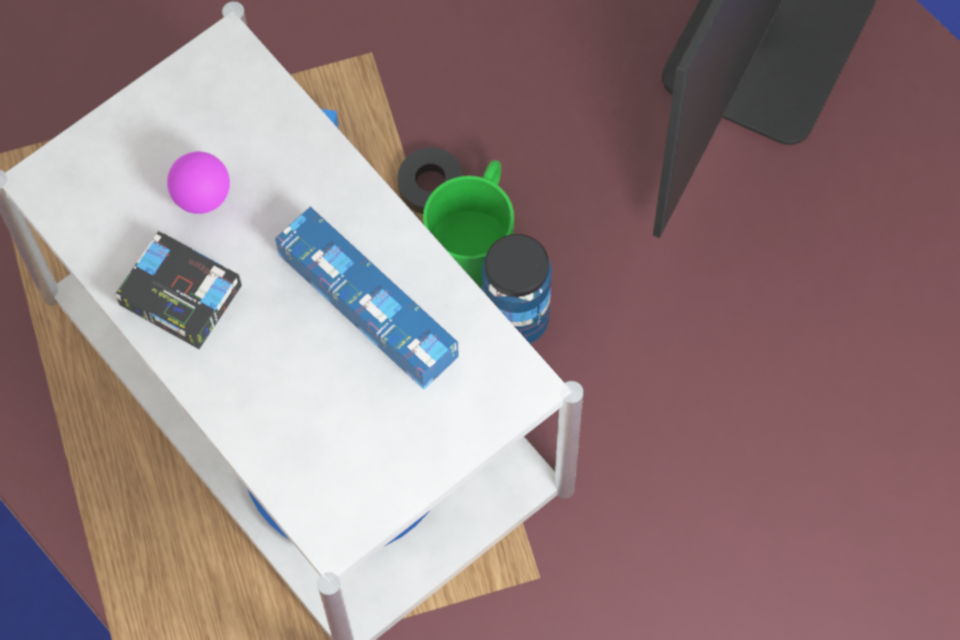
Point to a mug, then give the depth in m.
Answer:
[470, 218], 2.491 m

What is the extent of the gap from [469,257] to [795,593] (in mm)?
460

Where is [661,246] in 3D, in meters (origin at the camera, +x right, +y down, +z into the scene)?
(0.187, -0.076, 2.482)

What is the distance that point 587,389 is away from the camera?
242.6 cm

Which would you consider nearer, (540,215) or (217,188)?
(217,188)

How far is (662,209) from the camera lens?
92.13 inches

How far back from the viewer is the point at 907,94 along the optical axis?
2.543 m

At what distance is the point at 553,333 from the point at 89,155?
1.712ft

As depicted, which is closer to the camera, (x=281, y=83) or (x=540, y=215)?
(x=281, y=83)

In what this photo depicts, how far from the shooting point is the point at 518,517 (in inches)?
92.89

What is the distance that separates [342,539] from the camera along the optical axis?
2.074 meters

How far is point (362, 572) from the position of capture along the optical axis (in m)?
2.341

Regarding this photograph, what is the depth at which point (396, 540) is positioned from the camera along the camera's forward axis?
235.2cm

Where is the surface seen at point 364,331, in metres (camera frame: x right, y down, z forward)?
(-0.102, 0.010, 2.132)

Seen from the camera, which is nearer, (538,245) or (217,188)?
(217,188)

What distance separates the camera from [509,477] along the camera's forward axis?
237.4cm

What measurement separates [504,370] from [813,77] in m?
0.608

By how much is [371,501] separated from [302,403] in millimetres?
110
